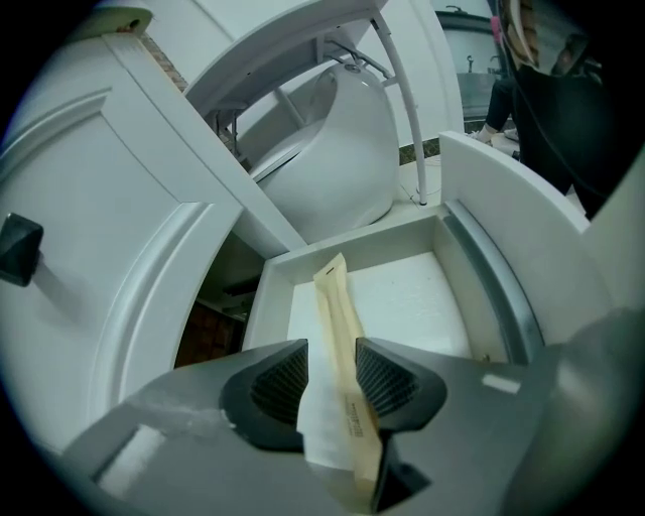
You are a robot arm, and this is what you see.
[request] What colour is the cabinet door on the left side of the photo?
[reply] White
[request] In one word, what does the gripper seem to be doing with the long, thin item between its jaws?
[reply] Grasping
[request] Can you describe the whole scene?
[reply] A gripper with dark ribbed jaws is over an open white drawer, with a long, thin beige packet between the jaws. A white panelled door is on the left, and a smooth white rounded fixture and a pale seat or table with thin legs stand behind the drawer. Part of a person in dark clothing is visible at the upper right.
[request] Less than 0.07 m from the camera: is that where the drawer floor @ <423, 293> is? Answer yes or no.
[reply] no
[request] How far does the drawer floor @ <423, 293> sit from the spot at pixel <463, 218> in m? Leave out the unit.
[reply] 0.088
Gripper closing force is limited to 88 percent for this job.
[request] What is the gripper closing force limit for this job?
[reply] The gripper closing force is limited to 88 percent.
